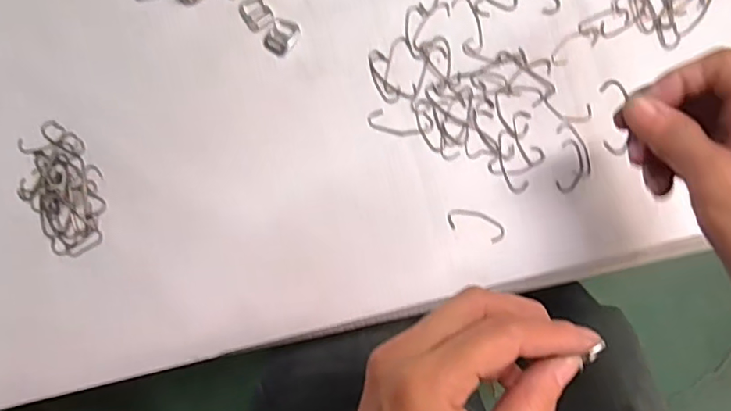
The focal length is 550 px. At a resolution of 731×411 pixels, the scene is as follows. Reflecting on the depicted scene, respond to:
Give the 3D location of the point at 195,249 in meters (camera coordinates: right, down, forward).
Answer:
(-0.112, 0.029, 0.365)

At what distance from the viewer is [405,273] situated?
352 mm

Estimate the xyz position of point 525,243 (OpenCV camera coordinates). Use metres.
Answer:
(0.102, 0.024, 0.350)

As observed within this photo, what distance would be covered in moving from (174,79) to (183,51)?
0.068 ft

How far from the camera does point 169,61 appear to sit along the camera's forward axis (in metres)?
0.378

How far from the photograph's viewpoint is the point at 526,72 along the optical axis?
36.2 centimetres

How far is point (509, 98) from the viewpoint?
1.182 ft

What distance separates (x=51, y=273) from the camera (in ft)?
1.187

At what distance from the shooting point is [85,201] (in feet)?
1.196

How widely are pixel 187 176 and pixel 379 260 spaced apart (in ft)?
0.459

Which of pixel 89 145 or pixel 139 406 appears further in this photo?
pixel 139 406

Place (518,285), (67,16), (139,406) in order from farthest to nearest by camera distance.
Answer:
(139,406), (67,16), (518,285)

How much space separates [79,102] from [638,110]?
34.6 cm

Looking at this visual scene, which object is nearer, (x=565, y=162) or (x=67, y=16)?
(x=565, y=162)

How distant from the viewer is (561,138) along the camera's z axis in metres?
0.354

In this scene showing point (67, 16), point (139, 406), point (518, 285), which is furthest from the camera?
point (139, 406)

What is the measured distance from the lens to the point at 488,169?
0.355 meters

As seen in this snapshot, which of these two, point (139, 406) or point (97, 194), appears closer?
point (97, 194)

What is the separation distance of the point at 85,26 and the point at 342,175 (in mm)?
217

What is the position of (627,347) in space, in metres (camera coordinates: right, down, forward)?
(0.272, 0.147, 0.572)

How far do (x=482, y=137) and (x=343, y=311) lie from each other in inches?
5.64

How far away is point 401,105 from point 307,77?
66mm

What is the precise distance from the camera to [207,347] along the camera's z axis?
35.2 cm
